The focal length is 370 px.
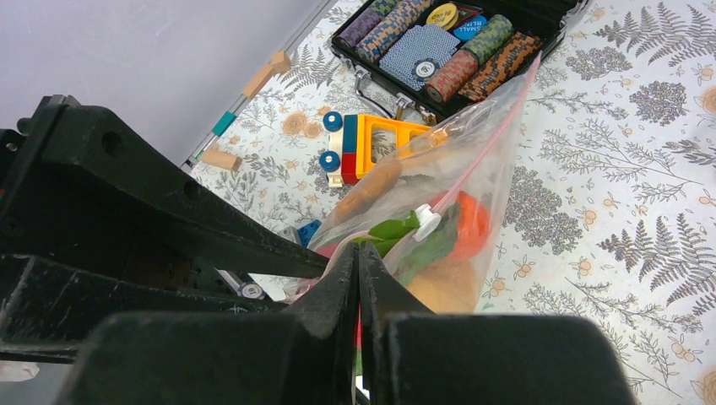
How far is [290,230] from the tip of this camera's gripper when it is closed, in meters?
0.36

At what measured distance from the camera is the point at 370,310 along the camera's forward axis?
0.08 m

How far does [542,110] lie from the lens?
48.0 cm

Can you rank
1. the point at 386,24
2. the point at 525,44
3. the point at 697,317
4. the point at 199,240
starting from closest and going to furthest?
the point at 199,240 → the point at 697,317 → the point at 525,44 → the point at 386,24

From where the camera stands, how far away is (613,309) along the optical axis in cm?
37.7

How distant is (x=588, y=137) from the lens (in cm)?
44.9

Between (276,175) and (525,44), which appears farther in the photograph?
(276,175)

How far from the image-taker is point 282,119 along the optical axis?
62.4 centimetres

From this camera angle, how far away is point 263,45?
71.8 cm

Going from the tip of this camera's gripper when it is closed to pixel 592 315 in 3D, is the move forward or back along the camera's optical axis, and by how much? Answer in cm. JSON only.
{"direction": "forward", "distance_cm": 23.2}

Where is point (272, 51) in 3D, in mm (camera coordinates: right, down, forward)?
(-181, -316, 738)

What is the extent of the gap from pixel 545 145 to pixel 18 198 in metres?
0.49

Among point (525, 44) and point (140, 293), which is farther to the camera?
point (525, 44)

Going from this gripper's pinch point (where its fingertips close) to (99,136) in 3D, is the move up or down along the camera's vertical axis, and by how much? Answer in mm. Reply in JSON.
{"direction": "up", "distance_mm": 39}

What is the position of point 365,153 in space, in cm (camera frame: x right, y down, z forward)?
(0.5, -7.4, 50.3)

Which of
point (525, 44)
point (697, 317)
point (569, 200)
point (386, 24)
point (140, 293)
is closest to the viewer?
point (140, 293)

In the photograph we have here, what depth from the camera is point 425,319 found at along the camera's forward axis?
0.03 m

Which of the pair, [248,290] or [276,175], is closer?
[248,290]

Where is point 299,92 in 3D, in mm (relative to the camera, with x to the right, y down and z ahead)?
(-108, -199, 634)

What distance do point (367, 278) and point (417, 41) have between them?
0.53 metres

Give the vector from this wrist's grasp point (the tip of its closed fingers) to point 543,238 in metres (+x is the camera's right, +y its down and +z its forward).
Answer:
(0.213, 0.019, 0.274)

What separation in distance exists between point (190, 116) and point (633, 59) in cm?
71.1

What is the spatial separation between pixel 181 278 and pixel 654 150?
0.50 m

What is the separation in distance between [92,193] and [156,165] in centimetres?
2.1

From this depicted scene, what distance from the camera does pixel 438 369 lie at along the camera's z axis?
3.0cm

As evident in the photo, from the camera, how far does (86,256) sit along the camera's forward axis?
12.0 cm

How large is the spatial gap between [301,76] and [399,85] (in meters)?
0.21
